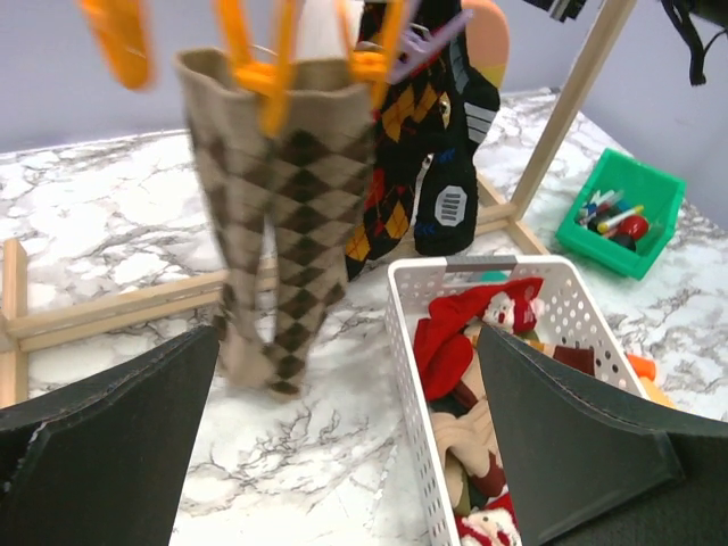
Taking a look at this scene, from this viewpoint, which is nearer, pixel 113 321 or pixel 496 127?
pixel 113 321

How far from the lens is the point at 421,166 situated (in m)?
0.460

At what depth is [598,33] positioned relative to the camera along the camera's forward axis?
17.06 inches

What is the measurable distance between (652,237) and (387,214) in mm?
381

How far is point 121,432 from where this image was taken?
0.090 metres

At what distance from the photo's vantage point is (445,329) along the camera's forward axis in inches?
17.67

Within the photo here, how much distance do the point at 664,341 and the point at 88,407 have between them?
2.051 ft

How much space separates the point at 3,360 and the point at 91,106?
0.384 metres

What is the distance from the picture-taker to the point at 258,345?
0.358 m

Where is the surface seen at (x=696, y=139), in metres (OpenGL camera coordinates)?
(0.558, 0.236, -0.747)

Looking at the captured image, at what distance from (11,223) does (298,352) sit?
0.416 metres

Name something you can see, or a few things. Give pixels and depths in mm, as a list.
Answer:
- white basket (410, 377): 404 mm
- tan argyle socks (290, 205): 255 mm

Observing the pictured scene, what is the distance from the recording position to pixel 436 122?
0.419 metres

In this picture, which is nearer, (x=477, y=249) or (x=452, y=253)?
(x=452, y=253)

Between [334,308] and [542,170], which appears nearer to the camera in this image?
[334,308]

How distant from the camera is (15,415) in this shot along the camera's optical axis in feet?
0.243

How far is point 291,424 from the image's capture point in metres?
0.417

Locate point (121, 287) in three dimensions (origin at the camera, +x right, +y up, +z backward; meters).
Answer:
(-0.271, -0.009, -0.487)
